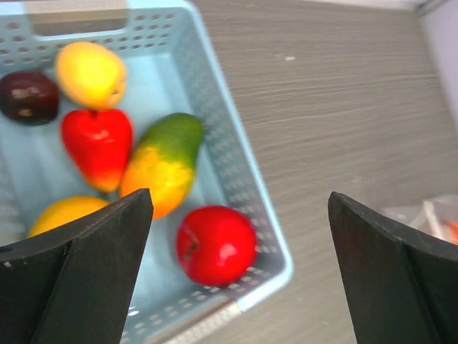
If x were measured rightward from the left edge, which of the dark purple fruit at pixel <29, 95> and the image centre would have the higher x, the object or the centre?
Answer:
the centre
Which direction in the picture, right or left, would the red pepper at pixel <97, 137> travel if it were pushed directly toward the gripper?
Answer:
right
